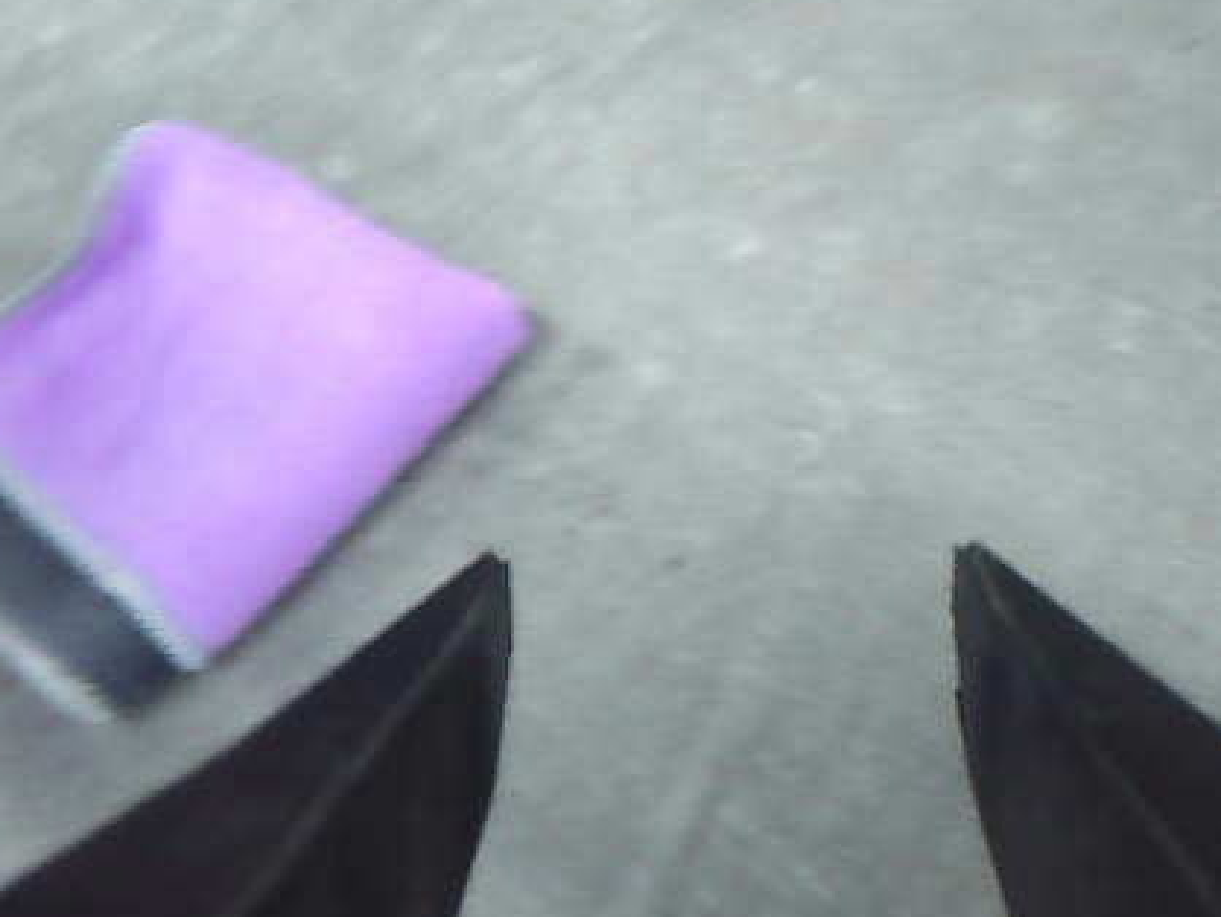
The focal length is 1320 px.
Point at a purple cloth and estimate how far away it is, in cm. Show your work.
Position in the image: (243, 354)
Edge pixels: (51, 533), (352, 214)
Apparent size = sqrt((352 - 51)^2 + (533 - 214)^2) = 439 px
Physical size: about 10.8 cm
Depth = focal length * physical size / apparent size = 1320 * 10.8 / 439 = 32.5 cm
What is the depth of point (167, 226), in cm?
36.0
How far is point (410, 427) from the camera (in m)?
0.335
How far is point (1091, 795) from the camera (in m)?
0.086
